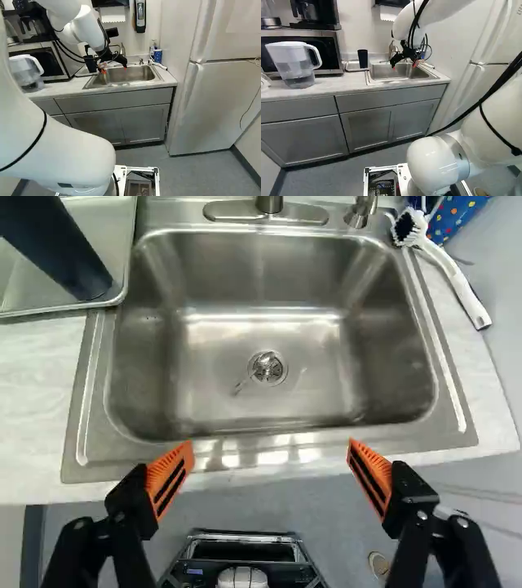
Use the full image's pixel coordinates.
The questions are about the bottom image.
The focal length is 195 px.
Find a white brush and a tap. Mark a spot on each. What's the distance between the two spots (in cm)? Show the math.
White brush: pixel (455, 281), depth ≈ 39.4 cm
Tap: pixel (269, 205), depth ≈ 37.1 cm
Difference in the image plane ≈ 40.9 cm
Depth difference = 39.4 - 37.1 = 2.3 cm
Total distance = sqrt(difference in the image plane^2 + depth difference^2) = sqrt(40.9^2 + 2.3^2) = 41.0 cm
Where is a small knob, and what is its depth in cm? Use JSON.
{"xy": [360, 210], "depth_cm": 39.8}
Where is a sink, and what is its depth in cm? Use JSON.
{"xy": [237, 269], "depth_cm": 46.3}
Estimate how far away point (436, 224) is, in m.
0.392
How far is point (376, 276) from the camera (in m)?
0.453
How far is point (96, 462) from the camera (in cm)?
26.4
